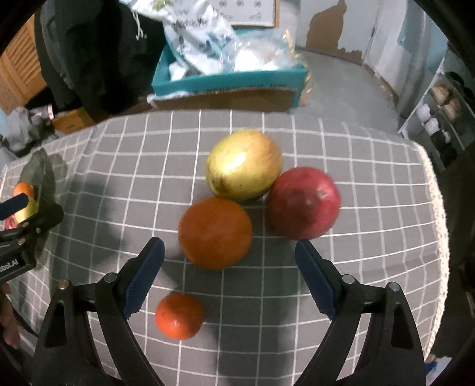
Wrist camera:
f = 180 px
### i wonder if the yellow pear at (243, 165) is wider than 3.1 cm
Yes.

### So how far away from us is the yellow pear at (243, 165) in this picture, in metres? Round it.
Depth: 0.15 m.

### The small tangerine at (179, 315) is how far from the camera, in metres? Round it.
Its depth is about 0.12 m.

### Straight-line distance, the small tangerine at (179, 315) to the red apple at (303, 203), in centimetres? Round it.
Straight line: 14 cm.

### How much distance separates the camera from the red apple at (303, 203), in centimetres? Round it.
Its depth is about 14 cm.

